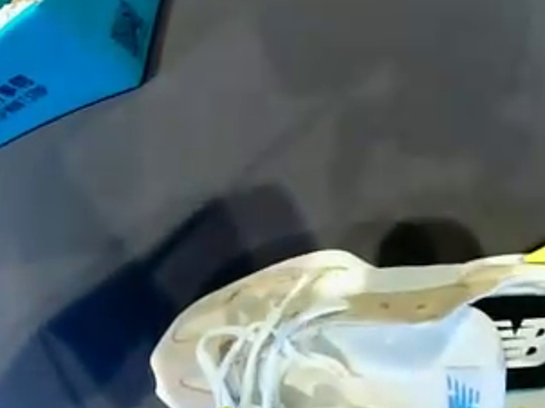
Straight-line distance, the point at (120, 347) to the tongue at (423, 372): 25.2 centimeters.
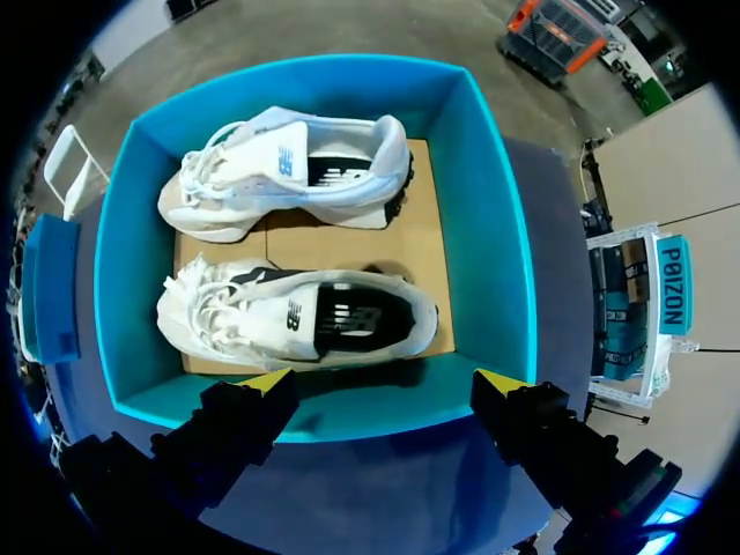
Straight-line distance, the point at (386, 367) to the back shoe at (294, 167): 21.0 centimeters.
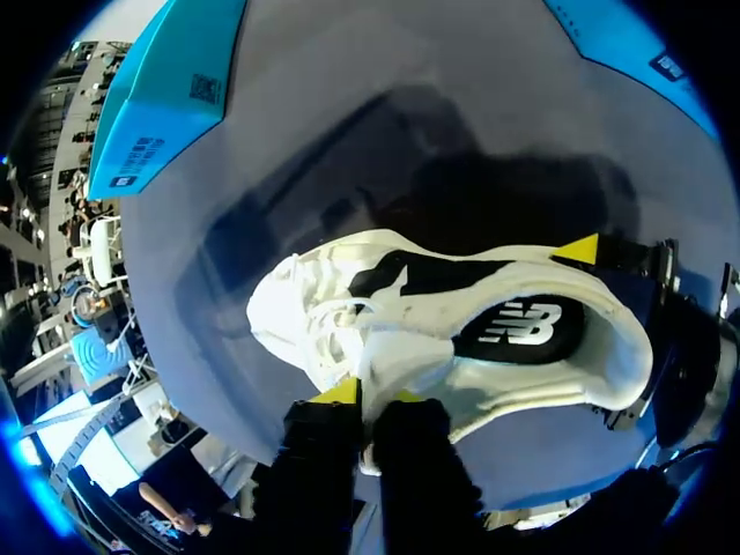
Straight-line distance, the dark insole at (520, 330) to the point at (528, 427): 15.6 centimeters.
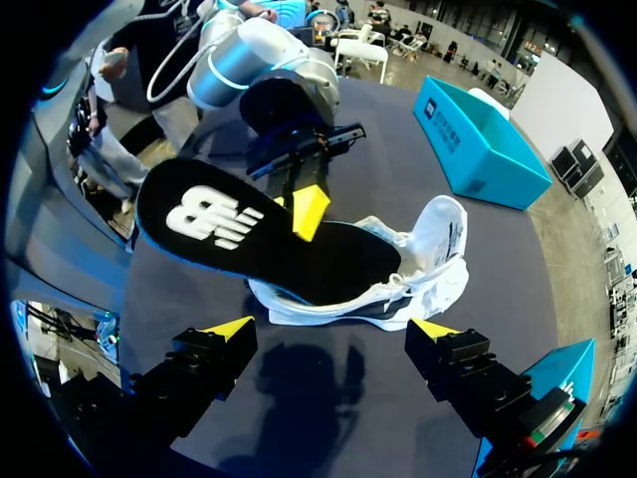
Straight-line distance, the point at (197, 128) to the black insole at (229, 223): 53.7 centimeters.
